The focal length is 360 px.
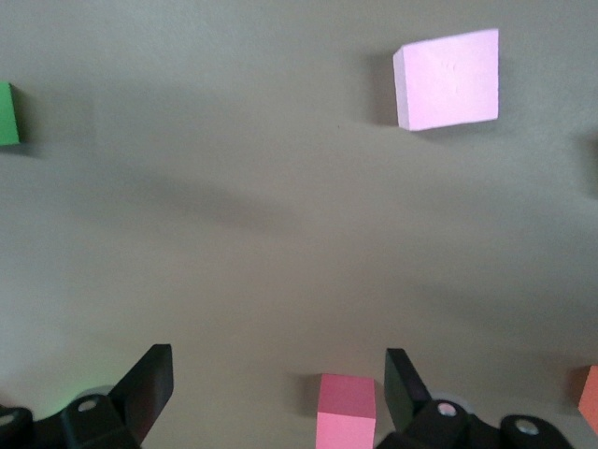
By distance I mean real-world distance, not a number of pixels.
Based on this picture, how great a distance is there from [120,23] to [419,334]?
426 millimetres

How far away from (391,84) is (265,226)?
0.588 feet

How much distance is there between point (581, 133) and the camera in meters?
0.309

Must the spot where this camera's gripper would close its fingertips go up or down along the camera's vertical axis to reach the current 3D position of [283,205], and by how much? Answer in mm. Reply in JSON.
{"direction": "up", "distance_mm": 85}

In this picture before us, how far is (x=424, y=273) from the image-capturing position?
1.206 feet

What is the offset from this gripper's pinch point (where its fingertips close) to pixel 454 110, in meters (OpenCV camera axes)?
(0.120, -0.147, 0.095)

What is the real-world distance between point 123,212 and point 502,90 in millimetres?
387

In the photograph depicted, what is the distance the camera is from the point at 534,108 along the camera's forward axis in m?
0.307

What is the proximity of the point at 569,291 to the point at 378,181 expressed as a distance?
219 mm

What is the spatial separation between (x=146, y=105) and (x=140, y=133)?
0.028 m

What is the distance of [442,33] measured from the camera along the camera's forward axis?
29.8 centimetres

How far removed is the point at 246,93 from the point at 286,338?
0.265 meters

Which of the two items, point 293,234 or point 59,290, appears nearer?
point 293,234

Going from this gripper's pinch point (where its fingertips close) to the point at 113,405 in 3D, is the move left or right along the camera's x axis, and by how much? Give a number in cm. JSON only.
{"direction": "left", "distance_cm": 4.5}

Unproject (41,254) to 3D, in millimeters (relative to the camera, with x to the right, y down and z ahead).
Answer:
(-307, 31, 423)

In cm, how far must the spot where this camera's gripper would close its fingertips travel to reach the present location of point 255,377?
30.2

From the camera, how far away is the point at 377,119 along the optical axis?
1.071ft

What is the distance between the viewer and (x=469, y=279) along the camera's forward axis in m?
0.363

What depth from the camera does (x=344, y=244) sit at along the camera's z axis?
36.9 centimetres

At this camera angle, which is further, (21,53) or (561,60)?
(21,53)

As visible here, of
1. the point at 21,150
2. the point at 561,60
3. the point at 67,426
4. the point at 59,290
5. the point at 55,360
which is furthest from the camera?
the point at 55,360

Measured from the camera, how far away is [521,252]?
348mm

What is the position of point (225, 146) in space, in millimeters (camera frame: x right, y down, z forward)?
(-74, -80, 352)

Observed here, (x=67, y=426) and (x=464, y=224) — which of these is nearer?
(x=67, y=426)

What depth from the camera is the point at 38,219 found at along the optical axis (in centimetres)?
40.8

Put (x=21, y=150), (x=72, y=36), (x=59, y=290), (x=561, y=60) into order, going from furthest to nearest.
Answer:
(x=59, y=290) → (x=21, y=150) → (x=72, y=36) → (x=561, y=60)

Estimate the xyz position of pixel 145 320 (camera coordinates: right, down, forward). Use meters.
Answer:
(-0.188, 0.110, 0.433)
